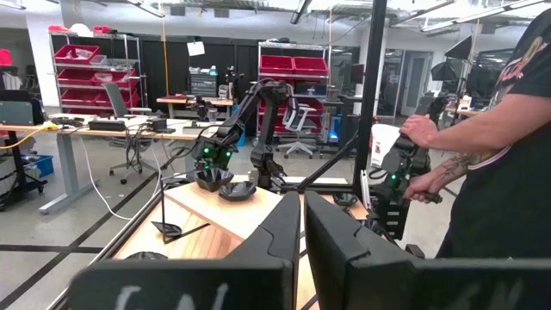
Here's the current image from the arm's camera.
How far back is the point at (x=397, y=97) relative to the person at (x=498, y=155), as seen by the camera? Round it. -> 4.4 m.
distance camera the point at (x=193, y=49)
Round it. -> 4.5 m.
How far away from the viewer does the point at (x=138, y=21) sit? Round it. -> 4.5 m.
